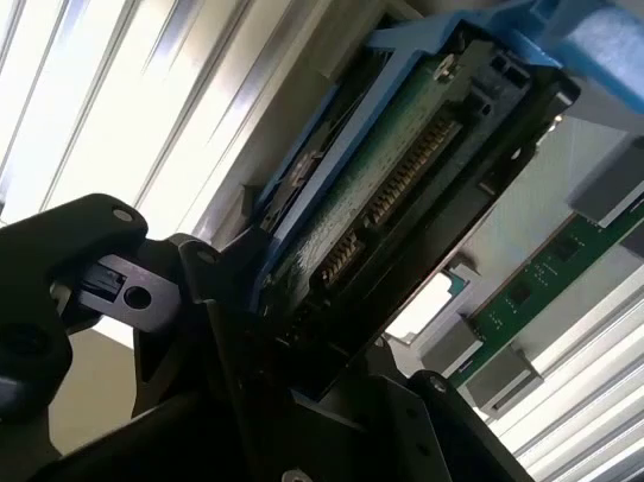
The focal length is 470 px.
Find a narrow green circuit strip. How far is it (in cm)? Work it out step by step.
Location: (581, 242)
Edge pixels: (524, 264), (554, 298)
Size in pixels = sqrt((554 - 524)**2 + (298 - 264)**2) = 45 px
True size ~ 2.2 cm
Depth = focal length * true size / size in pixels = 470 * 2.2 / 45 = 23.0 cm
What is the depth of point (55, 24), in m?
0.197
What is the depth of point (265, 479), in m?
0.065
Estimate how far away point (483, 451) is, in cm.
10.0
